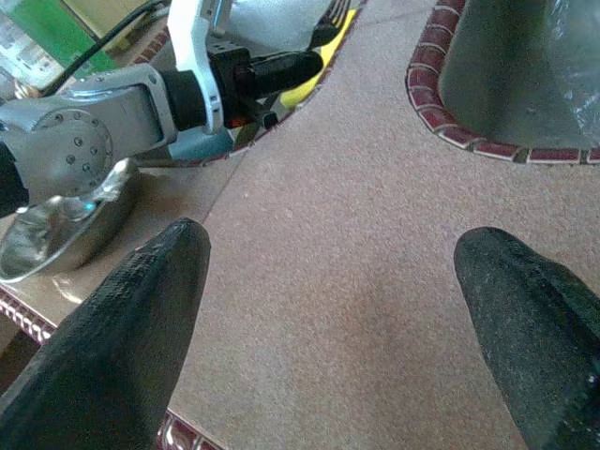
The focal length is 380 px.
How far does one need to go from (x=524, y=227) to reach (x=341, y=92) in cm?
14.6

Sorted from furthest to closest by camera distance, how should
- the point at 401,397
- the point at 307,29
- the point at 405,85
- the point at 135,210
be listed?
1. the point at 307,29
2. the point at 135,210
3. the point at 405,85
4. the point at 401,397

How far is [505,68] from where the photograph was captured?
1.112 feet

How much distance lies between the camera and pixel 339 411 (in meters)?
0.13

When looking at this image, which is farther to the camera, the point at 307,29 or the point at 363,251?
the point at 307,29

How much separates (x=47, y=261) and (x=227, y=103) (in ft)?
0.56

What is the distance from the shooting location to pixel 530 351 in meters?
0.07

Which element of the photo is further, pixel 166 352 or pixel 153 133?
pixel 153 133

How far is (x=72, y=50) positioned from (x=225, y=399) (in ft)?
1.80

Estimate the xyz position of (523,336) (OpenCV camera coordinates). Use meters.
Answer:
(0.042, 0.022, 0.070)

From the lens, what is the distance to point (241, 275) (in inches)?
7.67

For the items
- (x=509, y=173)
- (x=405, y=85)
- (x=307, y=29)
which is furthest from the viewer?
(x=307, y=29)

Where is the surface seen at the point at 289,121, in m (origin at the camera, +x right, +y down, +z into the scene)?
(-0.008, -0.067, 0.254)

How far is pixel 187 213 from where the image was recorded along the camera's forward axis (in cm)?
25.3

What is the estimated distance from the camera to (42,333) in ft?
0.84

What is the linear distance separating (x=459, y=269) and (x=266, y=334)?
0.320 feet

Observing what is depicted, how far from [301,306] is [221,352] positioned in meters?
0.04

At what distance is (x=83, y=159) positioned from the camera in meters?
0.23

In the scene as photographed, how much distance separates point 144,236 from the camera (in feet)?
0.86

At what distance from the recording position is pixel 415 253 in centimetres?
15.3

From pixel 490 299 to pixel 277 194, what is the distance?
149 mm

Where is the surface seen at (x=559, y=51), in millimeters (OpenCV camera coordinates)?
(213, -140, 310)

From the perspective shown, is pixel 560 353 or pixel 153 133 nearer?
pixel 560 353
